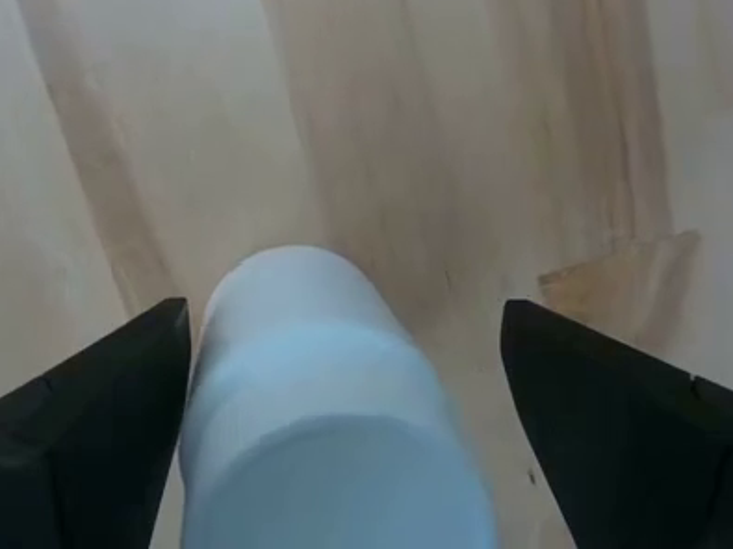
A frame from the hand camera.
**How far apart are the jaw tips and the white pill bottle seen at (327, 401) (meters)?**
about 0.047 meters

